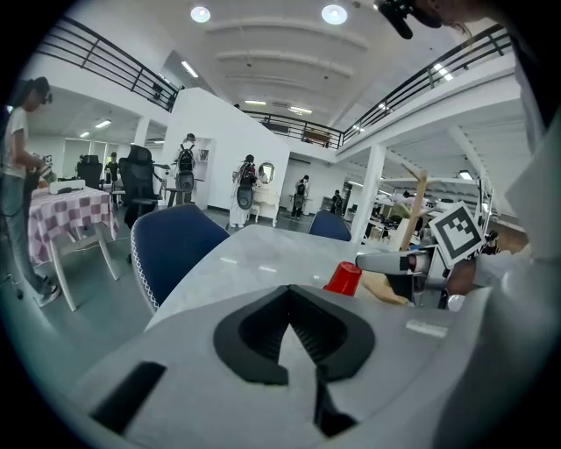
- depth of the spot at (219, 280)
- 0.24m
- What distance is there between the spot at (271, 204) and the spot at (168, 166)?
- 3.10m
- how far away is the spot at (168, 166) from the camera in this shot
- 2.79m
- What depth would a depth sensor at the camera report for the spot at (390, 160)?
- 2.85m
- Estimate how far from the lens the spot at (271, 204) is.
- 3.08m
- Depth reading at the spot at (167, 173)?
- 2.81m
